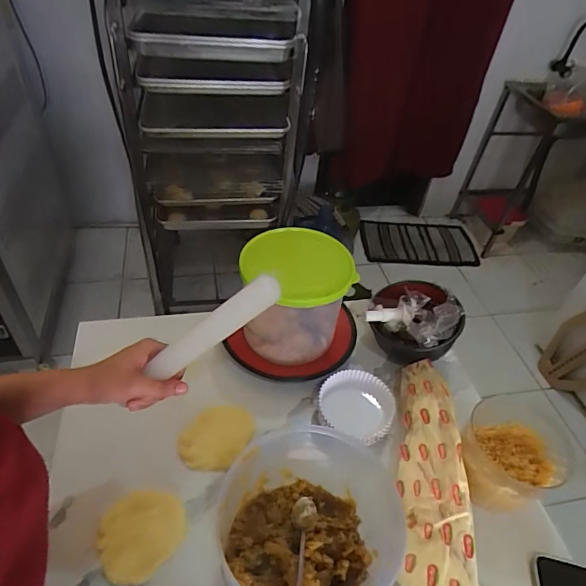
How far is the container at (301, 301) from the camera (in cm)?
65.4
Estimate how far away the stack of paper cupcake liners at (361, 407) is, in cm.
60.7
